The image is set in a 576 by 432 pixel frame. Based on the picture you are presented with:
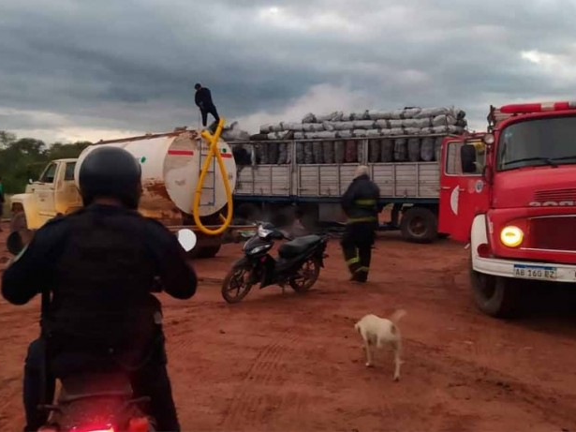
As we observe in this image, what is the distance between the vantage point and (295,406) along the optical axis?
191 inches

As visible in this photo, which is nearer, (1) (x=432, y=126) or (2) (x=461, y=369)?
(2) (x=461, y=369)

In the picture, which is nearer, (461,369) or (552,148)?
(461,369)

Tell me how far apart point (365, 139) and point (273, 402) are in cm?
1302

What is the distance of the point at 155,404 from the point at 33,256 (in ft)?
2.54

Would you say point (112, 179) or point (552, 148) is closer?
point (112, 179)

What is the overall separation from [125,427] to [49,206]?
1286cm

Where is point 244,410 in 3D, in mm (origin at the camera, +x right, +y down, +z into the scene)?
(-309, 1397, 4778)

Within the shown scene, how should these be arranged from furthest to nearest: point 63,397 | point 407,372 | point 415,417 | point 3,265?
point 3,265 > point 407,372 > point 415,417 > point 63,397

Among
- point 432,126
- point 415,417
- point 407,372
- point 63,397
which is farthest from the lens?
point 432,126

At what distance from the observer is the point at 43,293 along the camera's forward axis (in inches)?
105

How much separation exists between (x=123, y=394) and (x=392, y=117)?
15.8 meters

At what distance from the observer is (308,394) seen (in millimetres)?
5086

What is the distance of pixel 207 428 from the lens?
176 inches

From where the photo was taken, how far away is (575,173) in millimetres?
6927

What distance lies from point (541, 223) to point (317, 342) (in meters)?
2.60

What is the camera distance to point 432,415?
185 inches

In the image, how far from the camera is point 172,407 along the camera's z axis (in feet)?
9.16

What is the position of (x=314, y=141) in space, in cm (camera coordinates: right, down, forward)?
(72, -205, 1826)

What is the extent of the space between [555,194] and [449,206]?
2877 millimetres

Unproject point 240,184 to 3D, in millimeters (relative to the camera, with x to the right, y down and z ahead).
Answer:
(-1435, -956, 20019)

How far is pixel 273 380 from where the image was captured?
5.43 meters

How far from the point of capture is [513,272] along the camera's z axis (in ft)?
22.3
